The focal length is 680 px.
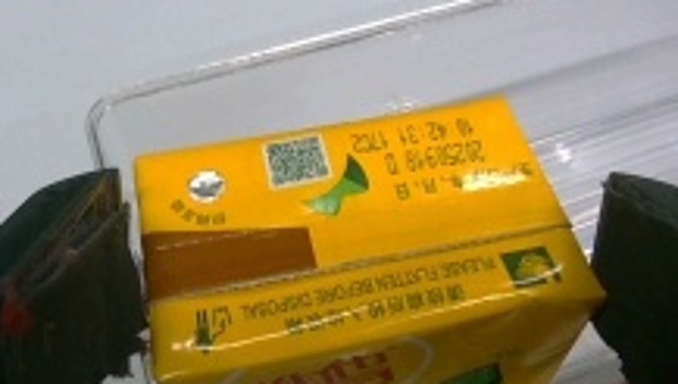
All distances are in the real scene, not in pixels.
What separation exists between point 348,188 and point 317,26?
212 mm

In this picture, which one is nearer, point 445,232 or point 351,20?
point 445,232

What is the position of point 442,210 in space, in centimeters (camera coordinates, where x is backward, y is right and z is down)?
(-10.5, 1.6, 0.3)

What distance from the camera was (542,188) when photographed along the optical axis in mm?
93

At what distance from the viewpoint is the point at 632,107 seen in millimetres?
272

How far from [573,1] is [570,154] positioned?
6.7 centimetres

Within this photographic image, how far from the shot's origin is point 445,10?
18.6 centimetres

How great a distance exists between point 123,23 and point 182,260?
0.253 metres

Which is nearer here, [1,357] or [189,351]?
[1,357]

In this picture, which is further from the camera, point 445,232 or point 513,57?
point 513,57

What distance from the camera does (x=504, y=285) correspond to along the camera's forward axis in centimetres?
9.8

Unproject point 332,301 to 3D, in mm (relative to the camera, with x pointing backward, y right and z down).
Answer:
(-96, -1, 15)

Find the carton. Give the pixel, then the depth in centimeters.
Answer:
(339,195), 10.6 centimeters

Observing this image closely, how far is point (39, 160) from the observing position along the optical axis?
10.22 inches

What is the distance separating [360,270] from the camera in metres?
0.099

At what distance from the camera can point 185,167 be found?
0.096 m

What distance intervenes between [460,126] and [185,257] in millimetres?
52

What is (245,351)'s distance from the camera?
92 millimetres
